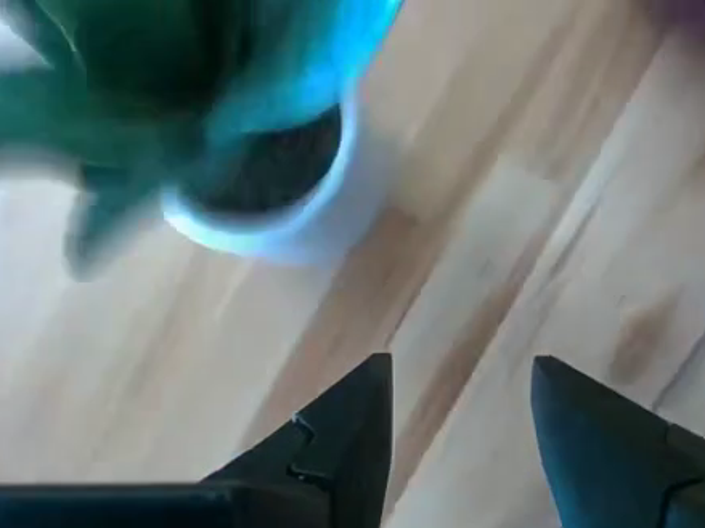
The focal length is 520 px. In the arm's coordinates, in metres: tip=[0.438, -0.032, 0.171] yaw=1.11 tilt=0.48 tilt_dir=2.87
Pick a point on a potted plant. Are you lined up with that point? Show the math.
Potted plant: pixel (183, 98)
Going straight down, the gripper lands at: (475, 369)
Offset right in the image ≈ -0.081 m
Offset up in the image ≈ 0.078 m
Image right, in the arm's axes = (cos(yaw), sin(yaw)) = (cos(1.11), sin(1.11)) = (0.445, 0.896)
Image up, in the arm's axes = (-sin(yaw), cos(yaw)) = (-0.896, 0.445)
Move = offset right × image right + offset up × image up = -0.081 × (0.445, 0.896) + 0.078 × (-0.896, 0.445) = (-0.106, -0.038) m
Target = tip + move = (0.438, -0.032) + (-0.106, -0.038) = (0.332, -0.070) m
Length of the move = √((-0.106)² + (-0.038)²) = 0.113 m
Lined up (within 0.02 m)? 0.113 ≥ 0.02, so no
